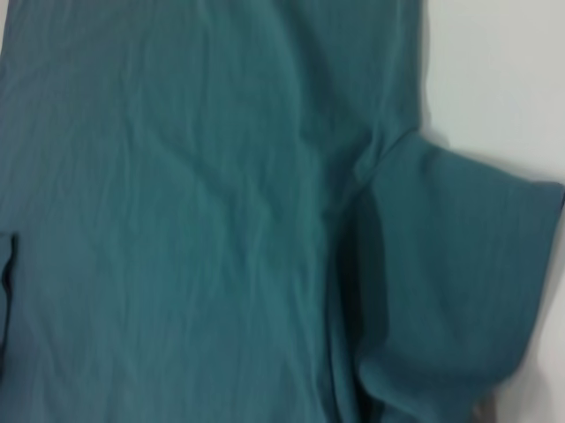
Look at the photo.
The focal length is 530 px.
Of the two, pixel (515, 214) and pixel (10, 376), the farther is pixel (10, 376).
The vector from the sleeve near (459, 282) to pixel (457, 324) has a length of 0.7in.
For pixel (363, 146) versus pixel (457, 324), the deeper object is pixel (363, 146).
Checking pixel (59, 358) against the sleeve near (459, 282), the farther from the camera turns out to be pixel (59, 358).
